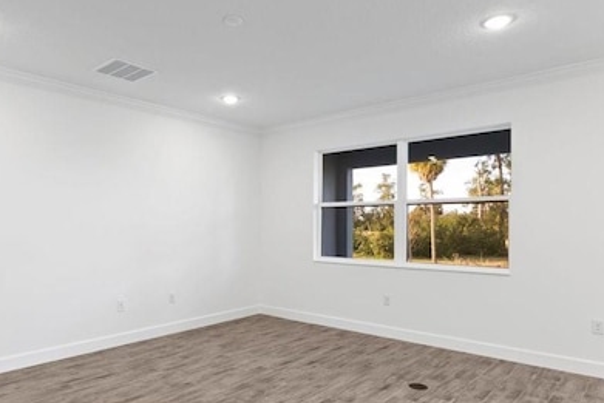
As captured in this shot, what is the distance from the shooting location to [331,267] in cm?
556

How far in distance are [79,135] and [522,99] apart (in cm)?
440

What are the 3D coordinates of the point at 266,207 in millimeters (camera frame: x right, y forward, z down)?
(-556, 6297, 106)

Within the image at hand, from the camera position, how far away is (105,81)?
4008 mm

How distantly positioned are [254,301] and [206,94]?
121 inches

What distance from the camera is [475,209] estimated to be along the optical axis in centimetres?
476

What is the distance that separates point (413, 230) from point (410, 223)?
0.10 m

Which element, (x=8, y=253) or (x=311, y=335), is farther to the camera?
(x=311, y=335)

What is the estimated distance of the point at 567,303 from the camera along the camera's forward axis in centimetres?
407

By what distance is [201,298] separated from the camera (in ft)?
17.5

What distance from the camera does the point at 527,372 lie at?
3.93 meters

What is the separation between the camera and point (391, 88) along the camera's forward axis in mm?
4626

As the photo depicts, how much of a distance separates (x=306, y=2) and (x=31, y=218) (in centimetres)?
307

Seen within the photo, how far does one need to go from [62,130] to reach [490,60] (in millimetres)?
4011

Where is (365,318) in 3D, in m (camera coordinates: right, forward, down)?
(0.75, 5.23, 1.45)

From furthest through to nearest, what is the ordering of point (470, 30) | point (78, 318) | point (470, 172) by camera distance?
point (470, 172)
point (78, 318)
point (470, 30)

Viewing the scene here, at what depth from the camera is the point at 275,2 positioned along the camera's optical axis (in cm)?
276

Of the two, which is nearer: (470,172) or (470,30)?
(470,30)

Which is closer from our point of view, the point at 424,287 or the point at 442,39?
the point at 442,39

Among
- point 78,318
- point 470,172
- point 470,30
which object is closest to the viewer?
point 470,30

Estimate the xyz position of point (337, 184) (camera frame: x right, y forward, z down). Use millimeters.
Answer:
(453, 5903, -215)

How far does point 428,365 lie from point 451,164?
2.18 meters

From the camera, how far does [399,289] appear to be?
502 cm
